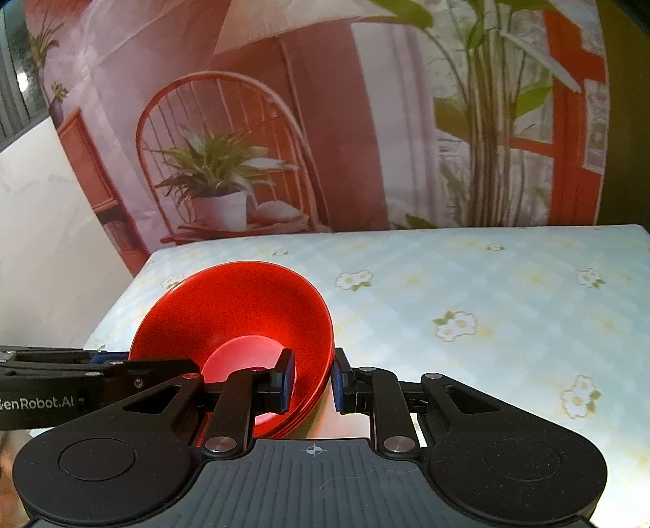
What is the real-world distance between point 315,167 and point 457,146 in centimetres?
23.4

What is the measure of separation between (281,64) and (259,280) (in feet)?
1.251

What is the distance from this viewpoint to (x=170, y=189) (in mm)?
608

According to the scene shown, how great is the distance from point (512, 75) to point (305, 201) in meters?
0.414

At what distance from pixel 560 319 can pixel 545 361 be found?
60 millimetres

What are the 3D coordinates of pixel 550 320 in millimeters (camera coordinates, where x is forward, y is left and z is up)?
(239, -244, -38)

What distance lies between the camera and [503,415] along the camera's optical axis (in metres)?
0.059

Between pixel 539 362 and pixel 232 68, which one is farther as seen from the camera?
pixel 232 68

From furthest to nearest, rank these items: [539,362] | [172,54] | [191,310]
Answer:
[172,54] > [539,362] > [191,310]

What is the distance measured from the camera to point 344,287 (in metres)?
0.364

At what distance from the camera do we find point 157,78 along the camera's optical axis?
16.57 inches

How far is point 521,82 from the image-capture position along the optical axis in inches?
10.64

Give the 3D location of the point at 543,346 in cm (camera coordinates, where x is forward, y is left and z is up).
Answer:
(22.2, -22.0, -6.0)

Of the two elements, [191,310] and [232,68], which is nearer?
[191,310]

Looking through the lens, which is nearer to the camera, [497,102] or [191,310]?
[191,310]

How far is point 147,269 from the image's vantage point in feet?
1.788

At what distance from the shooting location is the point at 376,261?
0.387 meters

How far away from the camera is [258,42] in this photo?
0.347 m

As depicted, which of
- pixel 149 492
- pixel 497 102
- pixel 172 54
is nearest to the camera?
pixel 149 492

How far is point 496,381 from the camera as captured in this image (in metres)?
0.217

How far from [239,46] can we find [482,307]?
49.7 centimetres

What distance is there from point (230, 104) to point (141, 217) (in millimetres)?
427

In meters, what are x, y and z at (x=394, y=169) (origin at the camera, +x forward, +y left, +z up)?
(0.444, -0.130, 0.180)
